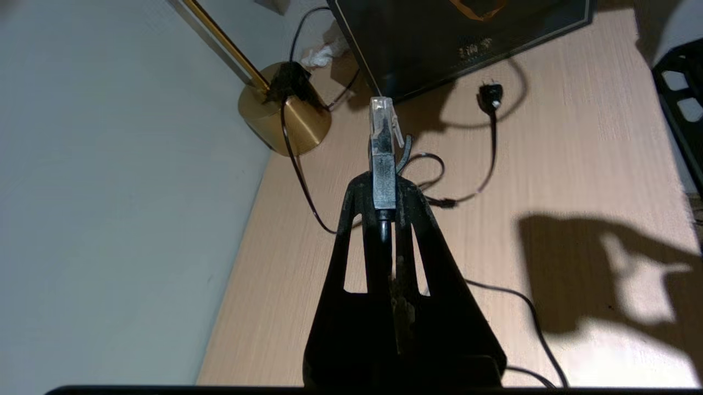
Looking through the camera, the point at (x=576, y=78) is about 18.0 inches away.
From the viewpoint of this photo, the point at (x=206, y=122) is 20.7 inches away.
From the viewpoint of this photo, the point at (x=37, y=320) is 13.1 inches away.
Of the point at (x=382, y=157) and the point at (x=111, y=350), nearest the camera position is the point at (x=382, y=157).
